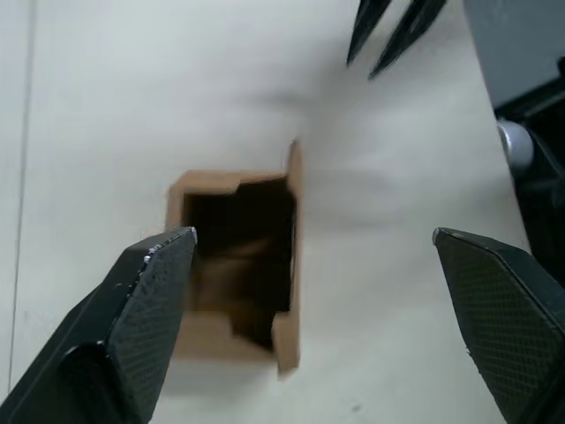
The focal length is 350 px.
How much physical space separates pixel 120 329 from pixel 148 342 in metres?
0.01

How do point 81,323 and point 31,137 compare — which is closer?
point 81,323

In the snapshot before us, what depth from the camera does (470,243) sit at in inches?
3.21

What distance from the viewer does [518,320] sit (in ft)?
0.21

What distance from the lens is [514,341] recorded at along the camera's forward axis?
0.211 feet

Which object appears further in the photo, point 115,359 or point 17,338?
point 17,338

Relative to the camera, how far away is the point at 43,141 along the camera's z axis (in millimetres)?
242

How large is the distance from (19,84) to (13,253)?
4.81 inches

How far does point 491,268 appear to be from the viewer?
7.3 centimetres

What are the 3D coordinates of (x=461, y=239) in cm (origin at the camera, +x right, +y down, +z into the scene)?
(4.4, 0.7, 8.6)

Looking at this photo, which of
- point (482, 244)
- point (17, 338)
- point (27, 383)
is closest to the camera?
point (27, 383)

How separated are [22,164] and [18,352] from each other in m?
0.12

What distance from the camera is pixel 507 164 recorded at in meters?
0.28

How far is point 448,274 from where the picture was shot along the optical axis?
3.65 inches

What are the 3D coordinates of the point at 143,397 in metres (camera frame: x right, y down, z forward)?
(-0.026, 0.035, 0.065)

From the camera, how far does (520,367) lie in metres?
0.06

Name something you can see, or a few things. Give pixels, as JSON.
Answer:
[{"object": "hollow box", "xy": [239, 266]}]
